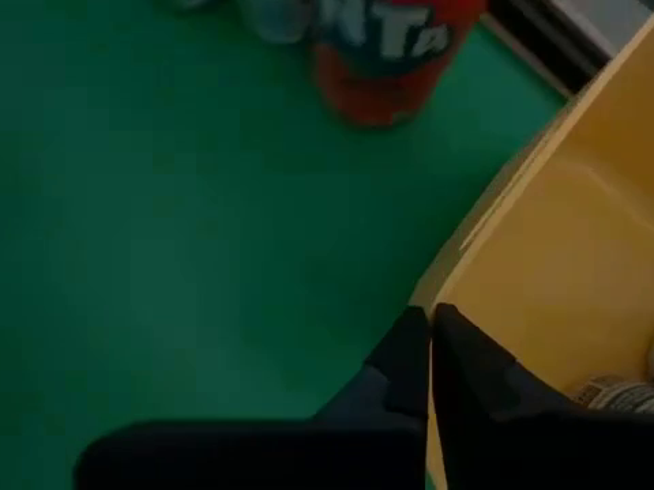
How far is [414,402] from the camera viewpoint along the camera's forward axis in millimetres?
61

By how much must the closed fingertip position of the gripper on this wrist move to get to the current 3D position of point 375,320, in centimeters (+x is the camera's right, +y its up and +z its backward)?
(0.3, -1.9, -12.0)

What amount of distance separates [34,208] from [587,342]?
0.28 m

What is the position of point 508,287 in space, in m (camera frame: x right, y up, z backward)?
(0.094, -0.022, -0.223)

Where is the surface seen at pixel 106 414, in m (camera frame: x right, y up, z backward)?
(-0.103, -0.080, -0.221)

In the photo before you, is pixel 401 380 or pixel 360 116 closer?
pixel 401 380

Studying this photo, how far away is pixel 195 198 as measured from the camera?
229 mm

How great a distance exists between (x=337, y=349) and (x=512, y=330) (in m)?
0.09

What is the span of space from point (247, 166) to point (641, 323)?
22.5 centimetres

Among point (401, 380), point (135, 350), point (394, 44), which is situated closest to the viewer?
point (401, 380)

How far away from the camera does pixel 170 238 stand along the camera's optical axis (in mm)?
227

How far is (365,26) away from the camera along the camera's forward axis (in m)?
0.16

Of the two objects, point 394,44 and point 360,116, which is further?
point 360,116

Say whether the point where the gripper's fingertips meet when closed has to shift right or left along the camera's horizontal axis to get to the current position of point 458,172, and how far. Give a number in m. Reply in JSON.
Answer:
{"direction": "right", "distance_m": 0.048}

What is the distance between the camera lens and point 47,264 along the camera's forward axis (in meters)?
0.23

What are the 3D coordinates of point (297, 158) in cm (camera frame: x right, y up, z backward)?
(-1.4, 4.4, -23.2)

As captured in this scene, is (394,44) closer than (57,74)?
Yes

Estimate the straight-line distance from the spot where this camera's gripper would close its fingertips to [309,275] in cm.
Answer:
12.4

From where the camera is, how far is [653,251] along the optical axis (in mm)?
224

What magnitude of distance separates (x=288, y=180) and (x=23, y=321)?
0.14m

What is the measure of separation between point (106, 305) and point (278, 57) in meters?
0.15

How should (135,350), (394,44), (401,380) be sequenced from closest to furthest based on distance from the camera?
(401,380)
(394,44)
(135,350)

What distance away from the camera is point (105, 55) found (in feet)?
0.77

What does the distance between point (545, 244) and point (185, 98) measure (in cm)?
19.9

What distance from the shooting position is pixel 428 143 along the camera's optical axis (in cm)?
23.4

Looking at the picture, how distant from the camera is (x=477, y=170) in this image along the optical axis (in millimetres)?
234

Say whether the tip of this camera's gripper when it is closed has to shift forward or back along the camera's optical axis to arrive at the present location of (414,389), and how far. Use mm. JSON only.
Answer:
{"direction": "back", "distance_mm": 43}
